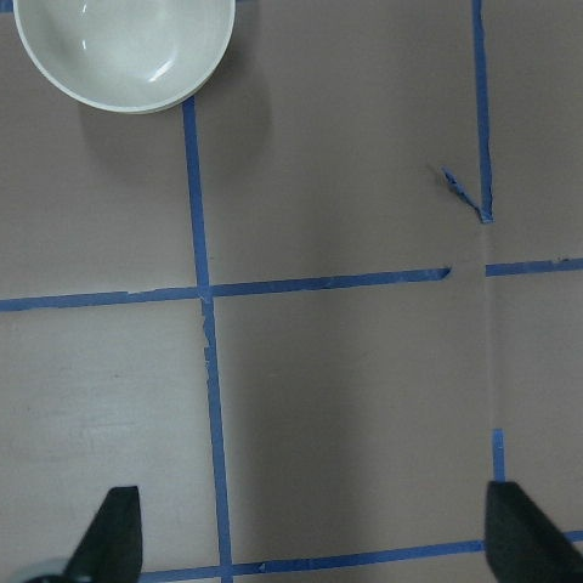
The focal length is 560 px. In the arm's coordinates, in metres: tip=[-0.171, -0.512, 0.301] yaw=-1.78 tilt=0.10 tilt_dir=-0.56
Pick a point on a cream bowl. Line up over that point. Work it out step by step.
Cream bowl: at (125, 50)
Going straight down, the gripper lands at: (271, 355)
Gap right in the picture ~ -0.108 m
Gap up in the picture ~ 0.246 m
Picture right, in the arm's axes = (cos(yaw), sin(yaw)) = (cos(-1.78), sin(-1.78)) = (-0.208, -0.978)
Picture up, in the arm's axes = (-sin(yaw), cos(yaw)) = (0.978, -0.208)
Move = gap right * picture right + gap up * picture up = -0.108 * (-0.208, -0.978) + 0.246 * (0.978, -0.208) = (0.263, 0.054) m
New position = tip + move = (-0.171, -0.512) + (0.263, 0.054) = (0.092, -0.458) m
Distance to move = sqrt(0.263**2 + 0.054**2) = 0.268 m
Lined up before the move (within 0.02 m)? 0.268 >= 0.02, so no
